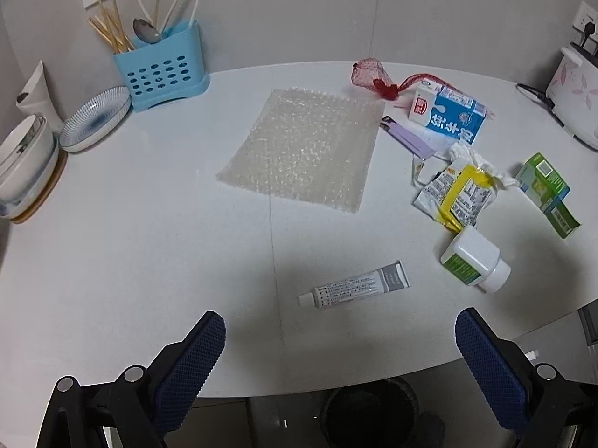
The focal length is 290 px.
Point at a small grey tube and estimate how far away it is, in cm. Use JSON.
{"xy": [356, 286], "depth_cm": 27.7}
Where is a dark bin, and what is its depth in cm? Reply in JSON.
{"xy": [370, 425], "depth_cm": 85.9}
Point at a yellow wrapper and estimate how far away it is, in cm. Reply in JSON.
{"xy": [458, 196], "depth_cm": 32.5}
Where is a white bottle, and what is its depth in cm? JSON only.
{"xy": [475, 259], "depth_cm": 25.6}
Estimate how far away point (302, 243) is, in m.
0.295
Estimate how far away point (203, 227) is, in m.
0.296
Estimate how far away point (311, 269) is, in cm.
28.2
